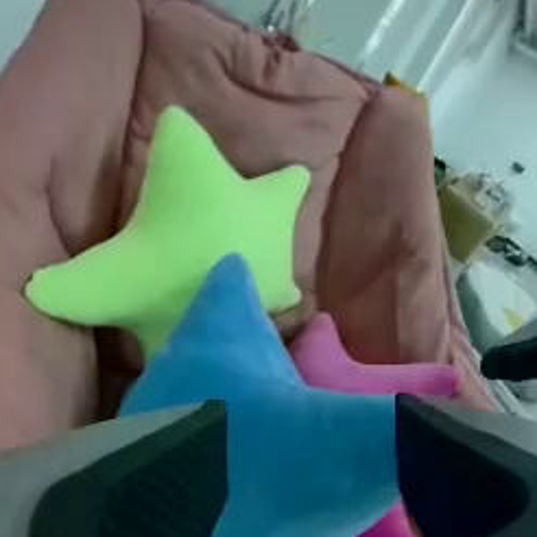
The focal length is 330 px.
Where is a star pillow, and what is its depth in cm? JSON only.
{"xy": [199, 212], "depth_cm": 32.6}
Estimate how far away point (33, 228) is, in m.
0.244
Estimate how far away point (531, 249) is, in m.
4.294
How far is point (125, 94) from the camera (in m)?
0.351
